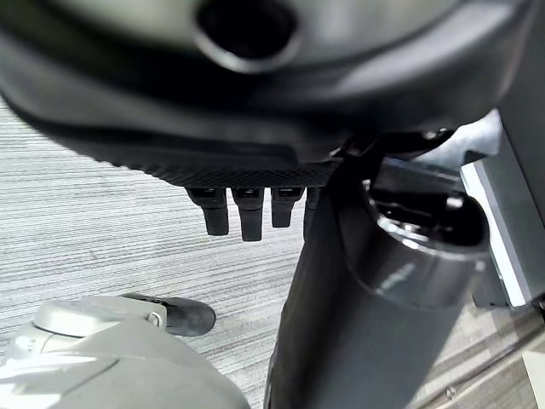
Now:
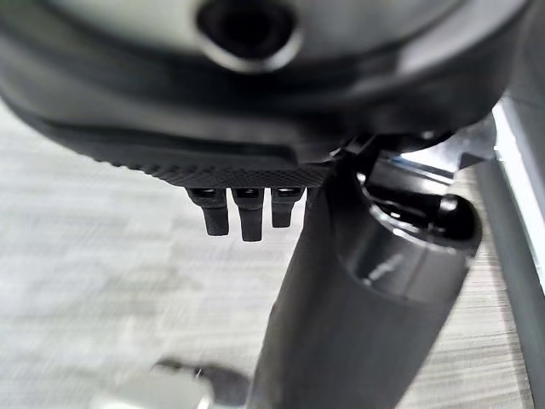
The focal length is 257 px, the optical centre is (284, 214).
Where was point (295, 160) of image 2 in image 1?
on the gripper
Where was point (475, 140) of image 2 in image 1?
moved
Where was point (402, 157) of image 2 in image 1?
moved
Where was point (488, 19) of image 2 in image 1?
on the gripper
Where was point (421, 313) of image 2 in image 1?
on the gripper
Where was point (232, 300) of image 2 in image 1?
hidden
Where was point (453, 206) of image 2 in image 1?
on the gripper
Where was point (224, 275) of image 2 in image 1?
hidden
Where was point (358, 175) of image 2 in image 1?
moved
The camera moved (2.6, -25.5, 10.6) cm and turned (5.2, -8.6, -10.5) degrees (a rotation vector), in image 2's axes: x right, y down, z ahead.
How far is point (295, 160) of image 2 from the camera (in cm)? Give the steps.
Match in image 1: it moves with the camera, so can't triangulate
Estimated depth ≈ 6.8 cm
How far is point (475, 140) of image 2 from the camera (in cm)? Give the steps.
Match in image 1: it moved, so can't triangulate
Estimated depth ≈ 6.3 cm
